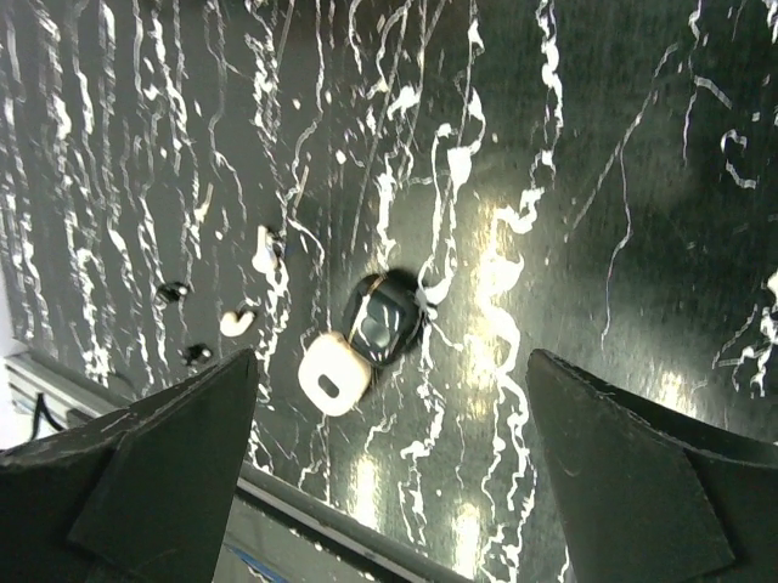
From the viewpoint of this photo, the earbud at (x=234, y=324) is 37.0 centimetres away.
In reality, the charging case at (x=333, y=375) is 4.6 centimetres wide.
The distance between the lens and the charging case at (x=333, y=375) is 29.9 centimetres.
